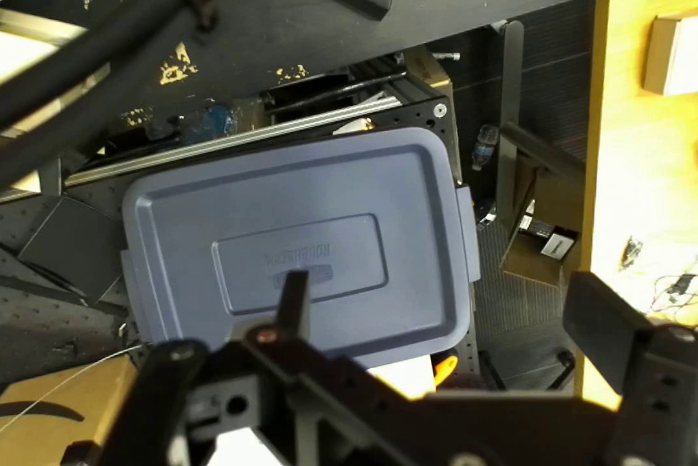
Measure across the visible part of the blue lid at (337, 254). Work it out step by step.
Real size ≈ 40.3 cm
Edges: (128, 293), (474, 230)
Size in pixels = sqrt((474 - 128)^2 + (293 - 230)^2) = 352 px
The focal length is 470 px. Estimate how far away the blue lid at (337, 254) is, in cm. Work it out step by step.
Distance = focal length * real size / size in pixels = 470 * 40.3 / 352 = 53.8 cm
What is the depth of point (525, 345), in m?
1.789
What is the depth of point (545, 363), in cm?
183.7
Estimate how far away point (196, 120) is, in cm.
59.2
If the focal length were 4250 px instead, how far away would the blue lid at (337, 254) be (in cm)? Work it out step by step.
Distance = focal length * real size / size in pixels = 4250 * 40.3 / 352 = 486.6 cm
